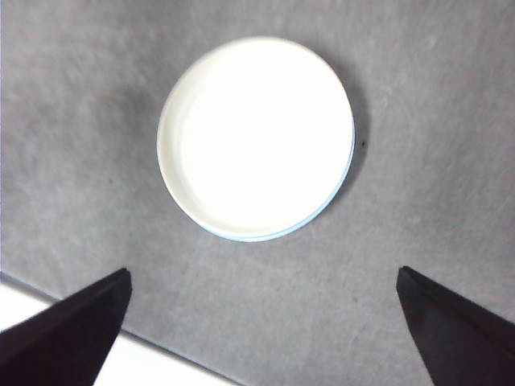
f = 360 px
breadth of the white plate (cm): 20.7
